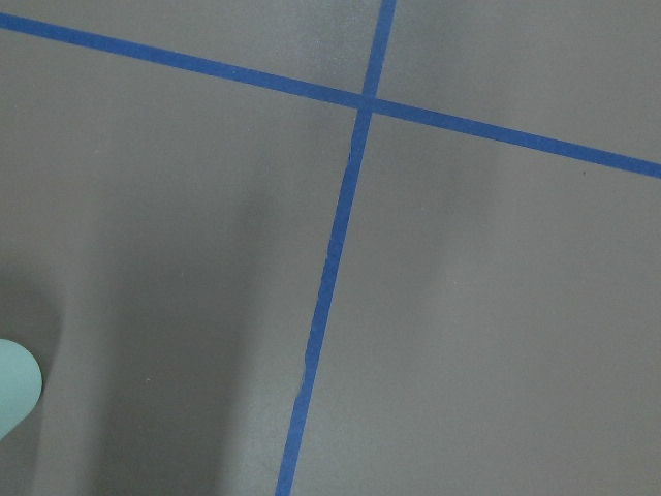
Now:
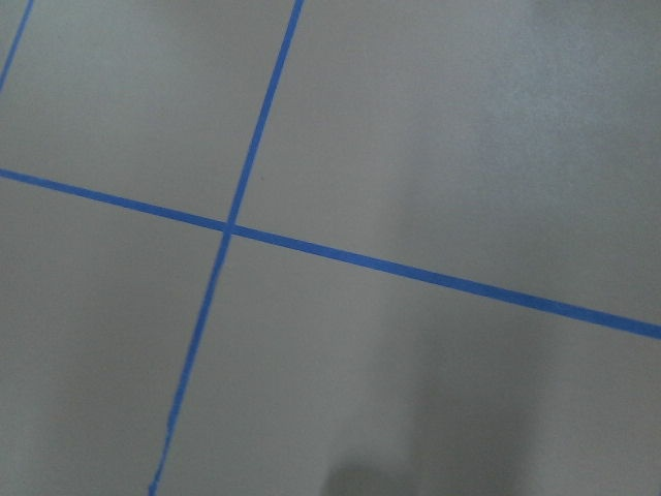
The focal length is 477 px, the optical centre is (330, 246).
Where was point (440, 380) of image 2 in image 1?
[97, 167]
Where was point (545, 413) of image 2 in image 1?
[219, 194]
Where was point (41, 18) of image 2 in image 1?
out of view
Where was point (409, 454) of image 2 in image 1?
[60, 258]
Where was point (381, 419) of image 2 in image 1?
[22, 220]
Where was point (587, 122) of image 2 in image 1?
out of view
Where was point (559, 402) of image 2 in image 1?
[233, 180]
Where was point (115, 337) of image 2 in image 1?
out of view
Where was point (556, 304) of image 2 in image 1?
[232, 69]
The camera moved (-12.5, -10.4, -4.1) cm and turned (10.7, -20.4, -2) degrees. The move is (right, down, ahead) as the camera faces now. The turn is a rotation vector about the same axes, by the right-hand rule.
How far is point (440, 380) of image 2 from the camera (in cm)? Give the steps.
Same point in image 1: (97, 167)
Lens distortion: small
With the camera's turn undone = (97, 167) rotated by (-10.7, 20.4, 2) degrees = (286, 256)
Disparity in x = 286 - 440 = -154 px
Pixels from centre = 286 - 330 = -44 px
Depth = (focal length · move right - pixels from centre · move ahead) / disparity = (477 · (-12.5) - (-44) · (-4.1)) / (-154) = (-5962.5 - 180.4) / (-154) = -6142.9 / (-154) = 39.9 cm
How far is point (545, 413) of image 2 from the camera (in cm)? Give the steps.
Same point in image 1: (219, 194)
Lens distortion: small
With the camera's turn undone = (219, 194) rotated by (-10.7, 20.4, 2) degrees = (392, 284)
Disparity in x = 392 - 545 = -153 px
Pixels from centre = 392 - 330 = 62 px
Depth = (focal length · move right - pixels from centre · move ahead) / disparity = (477 · (-12.5) - 62 · (-4.1)) / (-153) = (-5962.5 - (-254.2)) / (-153) = -5708.3 / (-153) = 37.3 cm
